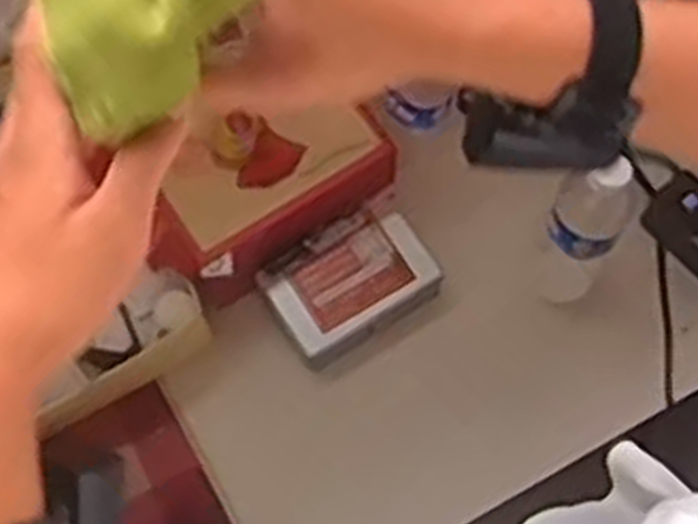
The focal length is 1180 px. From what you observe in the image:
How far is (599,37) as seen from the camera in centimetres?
48.3

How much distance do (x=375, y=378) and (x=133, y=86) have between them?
0.717 meters

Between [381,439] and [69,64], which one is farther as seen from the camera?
[381,439]

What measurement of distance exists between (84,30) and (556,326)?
0.763 metres

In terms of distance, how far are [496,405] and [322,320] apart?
7.13 inches

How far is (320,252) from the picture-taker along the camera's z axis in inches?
42.94

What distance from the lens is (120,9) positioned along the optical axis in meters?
0.406

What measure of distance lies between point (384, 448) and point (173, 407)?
0.649 ft

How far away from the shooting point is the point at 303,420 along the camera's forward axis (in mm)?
1083

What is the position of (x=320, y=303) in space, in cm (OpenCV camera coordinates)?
(-2.6, 3.8, 108.6)

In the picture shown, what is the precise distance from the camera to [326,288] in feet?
3.570

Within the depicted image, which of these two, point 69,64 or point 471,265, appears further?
point 471,265

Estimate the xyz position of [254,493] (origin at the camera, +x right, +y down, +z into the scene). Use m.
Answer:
(-0.085, 0.207, 1.061)

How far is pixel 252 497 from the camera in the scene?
1.061 meters

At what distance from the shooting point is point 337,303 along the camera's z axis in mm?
1088

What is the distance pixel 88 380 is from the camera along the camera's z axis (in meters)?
1.059

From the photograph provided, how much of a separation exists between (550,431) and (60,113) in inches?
29.69

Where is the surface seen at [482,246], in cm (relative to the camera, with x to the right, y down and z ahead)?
(12.5, -1.5, 111.3)

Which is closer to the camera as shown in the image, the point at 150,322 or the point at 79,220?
the point at 79,220

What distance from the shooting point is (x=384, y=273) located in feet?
3.589

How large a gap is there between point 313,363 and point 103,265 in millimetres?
675
